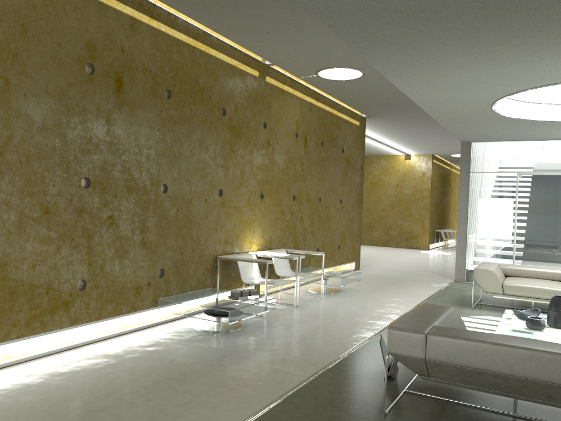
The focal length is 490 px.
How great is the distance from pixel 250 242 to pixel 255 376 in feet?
10.0

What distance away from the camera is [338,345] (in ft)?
15.4

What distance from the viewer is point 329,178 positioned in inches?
354

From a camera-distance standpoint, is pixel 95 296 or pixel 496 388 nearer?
pixel 496 388

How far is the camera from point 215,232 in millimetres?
5960

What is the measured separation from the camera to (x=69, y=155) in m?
4.12

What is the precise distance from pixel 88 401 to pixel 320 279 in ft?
16.0

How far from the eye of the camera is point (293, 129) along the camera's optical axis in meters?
7.65

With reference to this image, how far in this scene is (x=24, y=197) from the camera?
3776 mm

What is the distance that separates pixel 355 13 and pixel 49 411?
130 inches

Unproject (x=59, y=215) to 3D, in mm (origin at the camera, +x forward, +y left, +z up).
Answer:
(4058, 1842, -43)

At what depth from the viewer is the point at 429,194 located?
657 inches

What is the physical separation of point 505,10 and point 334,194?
606 centimetres

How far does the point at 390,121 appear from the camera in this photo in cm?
1083

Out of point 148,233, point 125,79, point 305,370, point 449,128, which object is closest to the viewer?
point 305,370

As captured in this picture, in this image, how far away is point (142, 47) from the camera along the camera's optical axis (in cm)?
479

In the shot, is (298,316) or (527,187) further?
(527,187)

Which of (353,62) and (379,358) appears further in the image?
(353,62)

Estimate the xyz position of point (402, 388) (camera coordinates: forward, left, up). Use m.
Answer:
(3.60, -0.90, -1.32)

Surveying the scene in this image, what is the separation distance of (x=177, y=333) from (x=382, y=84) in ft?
16.5

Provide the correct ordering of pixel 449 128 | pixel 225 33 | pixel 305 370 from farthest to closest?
pixel 449 128
pixel 225 33
pixel 305 370

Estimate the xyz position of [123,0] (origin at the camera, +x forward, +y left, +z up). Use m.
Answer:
(4.56, 1.47, 1.97)

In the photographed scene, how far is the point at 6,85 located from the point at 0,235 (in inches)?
44.2
